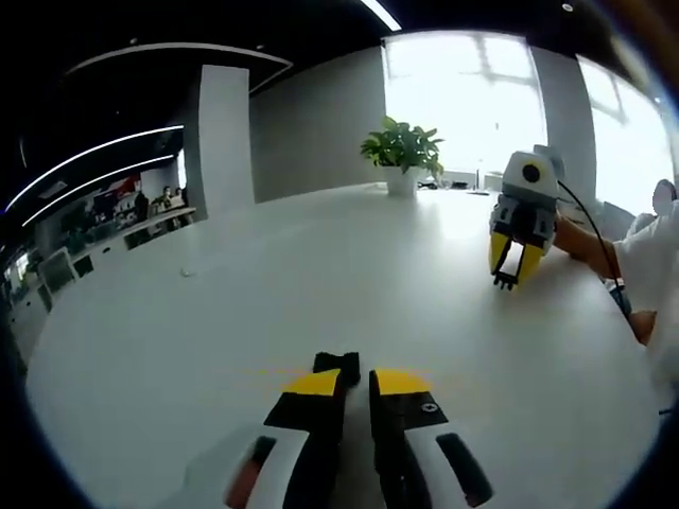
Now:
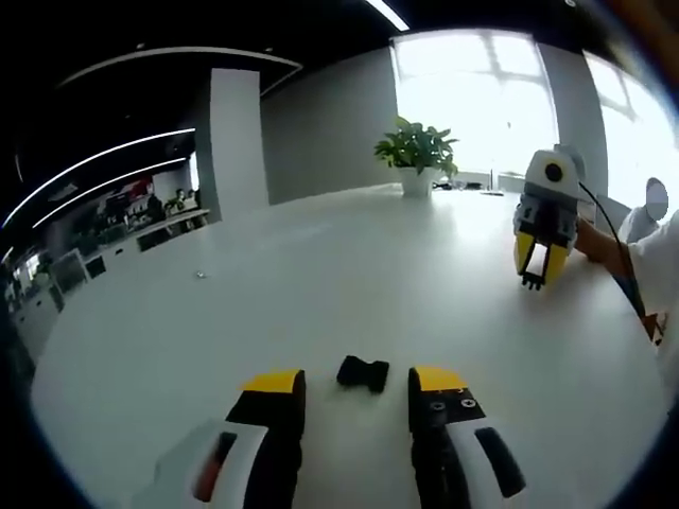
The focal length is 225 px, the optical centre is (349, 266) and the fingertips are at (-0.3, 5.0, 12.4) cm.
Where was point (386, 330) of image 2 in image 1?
[368, 327]
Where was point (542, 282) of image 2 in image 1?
[515, 282]
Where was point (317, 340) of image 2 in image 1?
[299, 337]
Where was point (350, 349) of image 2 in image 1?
[327, 344]
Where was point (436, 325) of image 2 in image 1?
[414, 322]
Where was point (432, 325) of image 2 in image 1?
[410, 322]
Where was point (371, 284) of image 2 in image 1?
[352, 282]
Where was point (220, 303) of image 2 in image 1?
[205, 301]
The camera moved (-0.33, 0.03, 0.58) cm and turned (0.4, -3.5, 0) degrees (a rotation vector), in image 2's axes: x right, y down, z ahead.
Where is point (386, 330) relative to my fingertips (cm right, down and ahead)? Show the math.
Match in image 1: (368, 327)
Lens distortion: small
Corrected for the turn = (368, 327) rotated by (-0.4, 3.5, 0) degrees = (382, 329)
Parallax in x = 382 - 386 = -4 px, too small to triangulate
Estimated depth ≈ 15.9 cm
Right of the camera ≈ 2.7 cm
Down from the camera ≈ 4.7 cm
From the fingertips = (right, down, depth) - fingertips = (2.7, 4.7, 15.9) - (-0.3, 5.0, 12.4) = (3.0, -0.3, 3.5) cm
Between the fingers? no
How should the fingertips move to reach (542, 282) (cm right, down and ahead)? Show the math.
Match in image 1: (515, 282)
Lens distortion: too large to triangulate
Estimated depth ≈ 16.7 cm
Right of the camera ≈ 19.9 cm
Down from the camera ≈ 1.7 cm
From the fingertips = (right, down, depth) - fingertips = (19.9, 1.7, 16.7) - (-0.3, 5.0, 12.4) = (20.2, -3.3, 4.3) cm
Between the fingers? no
